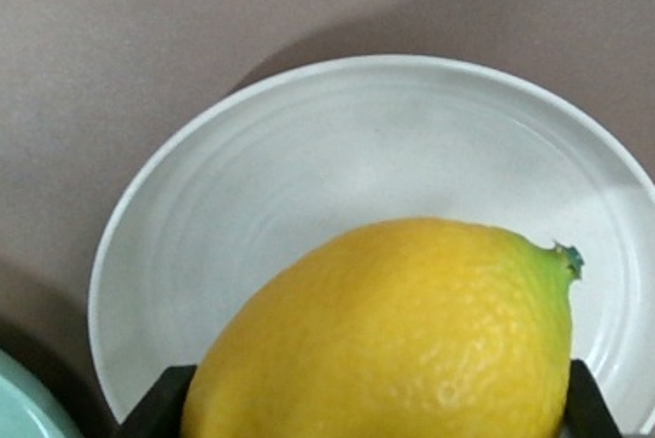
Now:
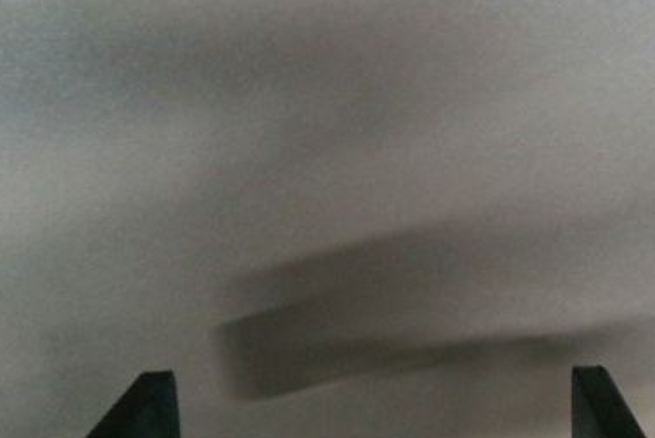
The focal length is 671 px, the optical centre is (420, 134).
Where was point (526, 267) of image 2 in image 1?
out of view
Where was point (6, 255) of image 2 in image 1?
out of view
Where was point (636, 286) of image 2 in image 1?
out of view
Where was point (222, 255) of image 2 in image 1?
out of view
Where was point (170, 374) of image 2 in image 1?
on the gripper
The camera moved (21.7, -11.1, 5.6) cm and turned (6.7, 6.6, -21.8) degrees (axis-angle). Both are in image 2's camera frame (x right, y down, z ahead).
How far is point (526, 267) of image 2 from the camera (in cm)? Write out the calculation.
Same point in image 1: out of view, so can't triangulate
Depth ≈ 15.2 cm
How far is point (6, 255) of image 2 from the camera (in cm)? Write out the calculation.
Same point in image 1: out of view, so can't triangulate
Depth ≈ 14.7 cm
